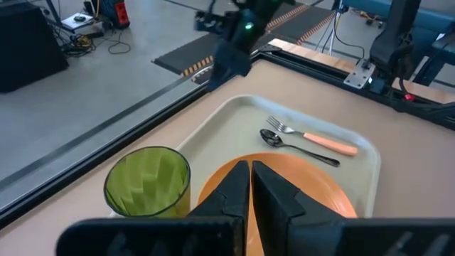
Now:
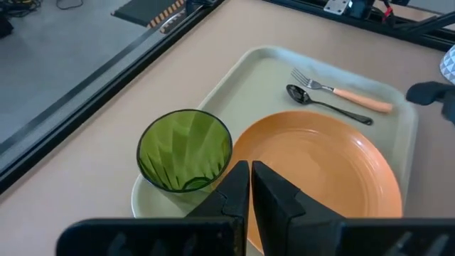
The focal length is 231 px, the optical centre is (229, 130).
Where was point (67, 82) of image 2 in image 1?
[100, 116]
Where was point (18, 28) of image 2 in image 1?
[72, 66]
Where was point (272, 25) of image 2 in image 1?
[292, 92]
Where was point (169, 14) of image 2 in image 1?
[202, 66]
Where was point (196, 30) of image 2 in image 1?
[220, 90]
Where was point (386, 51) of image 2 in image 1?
[406, 129]
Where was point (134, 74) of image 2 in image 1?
[155, 125]
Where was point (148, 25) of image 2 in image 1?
[182, 73]
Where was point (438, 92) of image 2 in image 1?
out of view
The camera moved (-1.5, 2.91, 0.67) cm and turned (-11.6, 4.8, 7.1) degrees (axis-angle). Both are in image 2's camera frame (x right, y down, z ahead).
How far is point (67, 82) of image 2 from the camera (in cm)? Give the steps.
Same point in image 1: (100, 116)
Lens distortion: small
With the camera's turn undone = (100, 116) rotated by (11.6, -4.8, -7.1) degrees = (65, 85)
Shift in y = 85 - 82 = 3 px, too small to triangulate
Depth by eye ≈ 183.8 cm
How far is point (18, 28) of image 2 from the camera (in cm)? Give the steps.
Same point in image 1: (72, 66)
Lens distortion: small
With the camera's turn undone = (72, 66) rotated by (11.6, -4.8, -7.1) degrees = (17, 30)
Shift in y = 30 - 28 = 2 px, too small to triangulate
Depth by eye ≈ 227.7 cm
